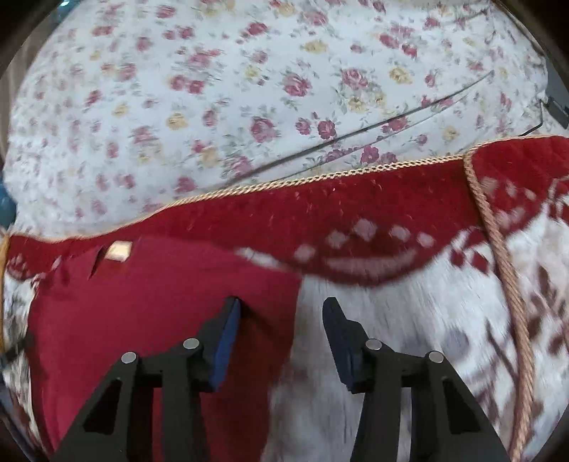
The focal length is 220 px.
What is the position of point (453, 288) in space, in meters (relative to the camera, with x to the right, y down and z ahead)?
(0.134, 0.034, 0.128)

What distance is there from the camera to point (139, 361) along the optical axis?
0.063 meters

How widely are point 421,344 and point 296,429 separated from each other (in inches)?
3.75

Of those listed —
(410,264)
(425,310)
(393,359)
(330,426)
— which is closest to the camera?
(393,359)

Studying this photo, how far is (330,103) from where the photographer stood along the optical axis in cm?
18.6

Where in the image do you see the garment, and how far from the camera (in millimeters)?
(149,305), 156 millimeters

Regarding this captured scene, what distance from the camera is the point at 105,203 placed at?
0.858ft

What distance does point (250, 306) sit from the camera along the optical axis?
14.0cm

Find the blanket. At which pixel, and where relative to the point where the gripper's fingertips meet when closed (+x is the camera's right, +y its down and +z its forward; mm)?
[409,319], offset (86, 14, -5)

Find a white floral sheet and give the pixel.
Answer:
[213, 88]

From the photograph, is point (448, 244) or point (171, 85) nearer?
point (448, 244)

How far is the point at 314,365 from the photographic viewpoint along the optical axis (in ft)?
0.393

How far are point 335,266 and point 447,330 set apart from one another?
0.100 meters

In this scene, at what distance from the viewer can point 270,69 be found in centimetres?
17.7

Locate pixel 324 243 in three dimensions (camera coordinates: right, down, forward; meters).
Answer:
(0.036, -0.001, 0.180)

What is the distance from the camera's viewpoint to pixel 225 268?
0.159m

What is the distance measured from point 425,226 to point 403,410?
0.154 m

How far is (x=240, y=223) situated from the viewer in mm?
222

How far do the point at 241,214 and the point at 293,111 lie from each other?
124 mm

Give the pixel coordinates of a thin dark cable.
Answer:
[373, 124]

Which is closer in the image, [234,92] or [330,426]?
[330,426]
